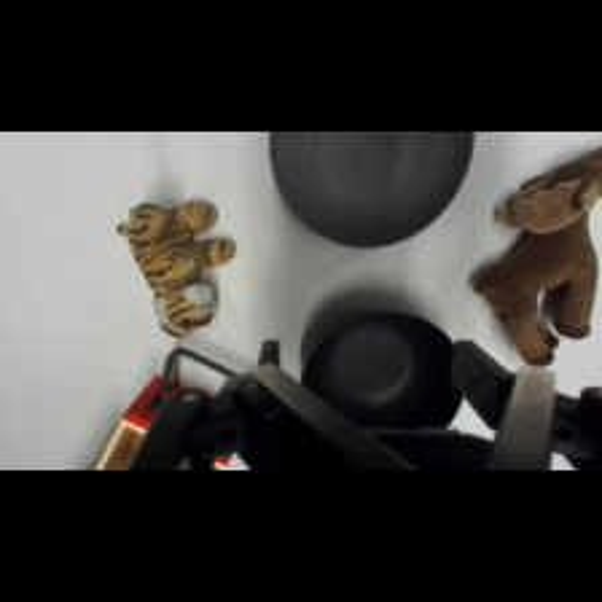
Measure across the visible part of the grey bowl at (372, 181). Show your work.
Actual size ≈ 16.2 cm
Edges: (278, 189), (458, 189)
Size in the image = 458 - 278 = 180 px
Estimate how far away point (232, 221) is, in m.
0.356
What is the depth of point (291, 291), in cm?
37.9
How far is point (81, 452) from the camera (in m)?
0.448
